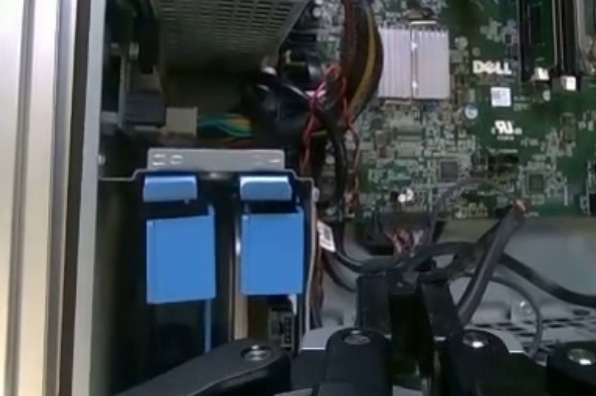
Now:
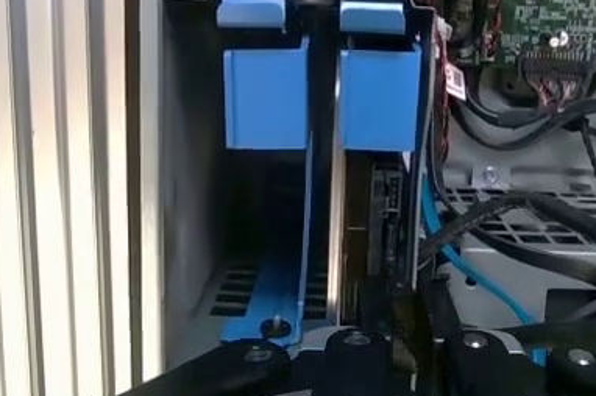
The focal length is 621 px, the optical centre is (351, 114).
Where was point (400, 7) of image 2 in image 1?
[285, 179]
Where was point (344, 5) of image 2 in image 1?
[243, 180]
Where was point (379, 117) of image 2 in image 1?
[274, 266]
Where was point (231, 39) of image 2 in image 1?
[151, 211]
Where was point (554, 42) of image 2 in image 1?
[402, 198]
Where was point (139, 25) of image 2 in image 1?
[79, 203]
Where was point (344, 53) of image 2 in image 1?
[244, 217]
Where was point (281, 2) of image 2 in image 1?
[193, 179]
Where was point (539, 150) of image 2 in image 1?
hidden
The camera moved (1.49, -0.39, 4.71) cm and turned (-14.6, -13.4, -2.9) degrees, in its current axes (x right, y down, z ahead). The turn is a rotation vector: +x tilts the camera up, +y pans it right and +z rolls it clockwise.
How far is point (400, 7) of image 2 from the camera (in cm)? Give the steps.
In image 1: (285, 179)
Lens distortion: small
Without the rotation = (285, 179) rotated by (14.6, 13.4, 2.9) degrees = (433, 19)
Disparity in x = 433 - 400 = 33 px
Pixels from centre = 433 - 351 = 82 px
Depth = (focal length × move right - pixels from centre × move ahead) / disparity = (621 × 1.49 - 82 × 4.71) / 33 = (925.29 - 386.22) / 33 = 539.07 / 33 = 16.3 cm
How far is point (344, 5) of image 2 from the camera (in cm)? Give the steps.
In image 1: (243, 180)
Lens distortion: small
Without the rotation = (243, 180) rotated by (14.6, 13.4, 2.9) degrees = (391, 18)
Disparity in x = 391 - 344 = 47 px
Pixels from centre = 391 - 351 = 40 px
Depth = (focal length × move right - pixels from centre × move ahead) / disparity = (621 × 1.49 - 40 × 4.71) / 47 = (925.29 - 188.4) / 47 = 736.89 / 47 = 15.7 cm
